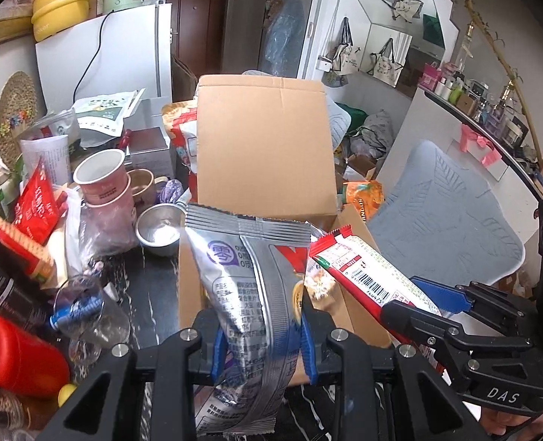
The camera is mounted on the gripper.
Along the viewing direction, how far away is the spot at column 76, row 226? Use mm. 251 mm
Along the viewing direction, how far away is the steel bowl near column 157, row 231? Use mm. 393 mm
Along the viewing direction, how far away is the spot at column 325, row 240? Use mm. 166 mm
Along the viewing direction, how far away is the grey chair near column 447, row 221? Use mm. 481 mm
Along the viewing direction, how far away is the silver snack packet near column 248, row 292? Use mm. 81 mm
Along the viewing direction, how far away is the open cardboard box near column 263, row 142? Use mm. 348 mm
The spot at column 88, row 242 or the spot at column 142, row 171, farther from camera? the spot at column 142, row 171
